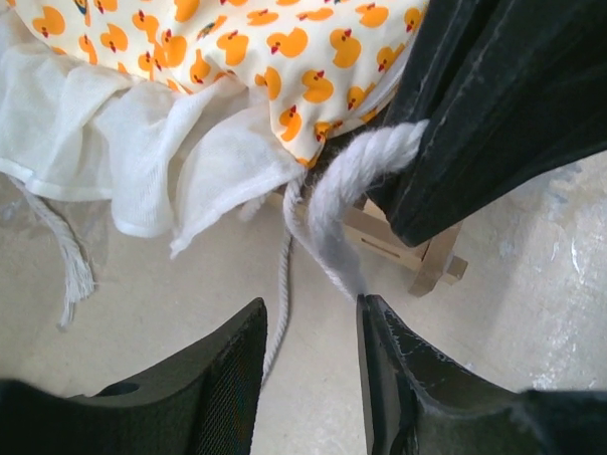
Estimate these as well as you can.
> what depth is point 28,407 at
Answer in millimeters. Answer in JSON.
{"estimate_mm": 39}
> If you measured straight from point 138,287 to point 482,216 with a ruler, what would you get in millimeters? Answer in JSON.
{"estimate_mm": 251}
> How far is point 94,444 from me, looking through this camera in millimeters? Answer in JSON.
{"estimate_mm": 48}
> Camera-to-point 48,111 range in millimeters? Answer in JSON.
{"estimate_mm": 242}
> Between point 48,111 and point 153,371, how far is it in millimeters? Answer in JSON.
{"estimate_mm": 210}
